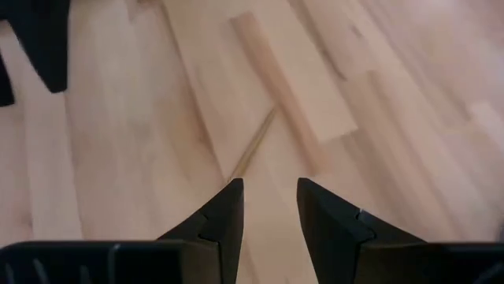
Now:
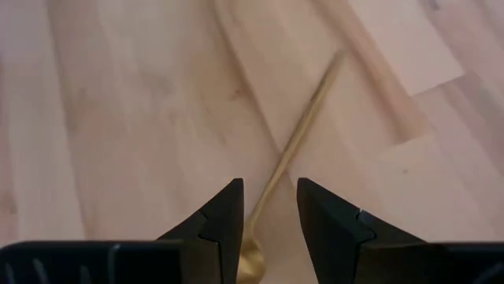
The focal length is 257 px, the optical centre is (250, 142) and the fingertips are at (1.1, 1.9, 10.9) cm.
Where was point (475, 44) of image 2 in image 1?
[366, 107]
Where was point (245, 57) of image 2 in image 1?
[205, 112]
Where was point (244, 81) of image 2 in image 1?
[204, 130]
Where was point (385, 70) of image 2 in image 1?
[304, 124]
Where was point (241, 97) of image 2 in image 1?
[200, 143]
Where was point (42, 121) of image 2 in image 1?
[53, 158]
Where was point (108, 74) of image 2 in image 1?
[105, 123]
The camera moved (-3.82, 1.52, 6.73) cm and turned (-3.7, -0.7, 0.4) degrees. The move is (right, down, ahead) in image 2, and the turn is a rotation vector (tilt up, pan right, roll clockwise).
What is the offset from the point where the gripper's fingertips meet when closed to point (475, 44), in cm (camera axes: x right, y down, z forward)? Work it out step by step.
Match in image 1: (366, 107)
Lens distortion: small
Without the rotation = (366, 107) rotated by (3.7, 0.7, -0.4) degrees = (371, 89)
Disparity in x = 371 - 475 = -104 px
Pixels from centre = 371 - 250 = 121 px
Depth = (focal length · move right - pixels from centre · move ahead) / disparity = (257 · (-3.82) - 121 · 6.73) / (-104) = (-981.74 - 814.33) / (-104) = -1796.07 / (-104) = 17.3 cm
Right of the camera ≈ 15.3 cm
Down from the camera ≈ -6.7 cm
From the fingertips = (right, down, depth) - fingertips = (15.3, -6.7, 17.3) - (1.1, 1.9, 10.9) = (14.2, -8.6, 6.4) cm
Would the fingertips close on that exact spot? no
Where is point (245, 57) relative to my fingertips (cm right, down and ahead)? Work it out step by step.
Match in image 1: (205, 112)
Lens distortion: small
Without the rotation = (205, 112) rotated by (3.7, 0.7, -0.4) degrees = (208, 95)
Disparity in y = 95 - 57 = 38 px
Pixels from centre = 95 - 142 = -47 px
Depth = (focal length · move down - pixels from centre · move ahead) / disparity = (257 · 1.52 - (-47) · 6.73) / 38 = (390.64 - (-316.31)) / 38 = 706.95 / 38 = 18.6 cm
Right of the camera = (x - centre x) · depth / focal length = (245 - 250) · 18.6 / 257 = -0.4 cm
Down from the camera = (y - centre y) · depth / focal length = (57 - 142) · 18.6 / 257 = -6.2 cm
From the fingertips = (right, down, depth) - fingertips = (-0.4, -6.2, 18.6) - (1.1, 1.9, 10.9) = (-1.5, -8.1, 7.7) cm
Would the fingertips close on that exact spot? no
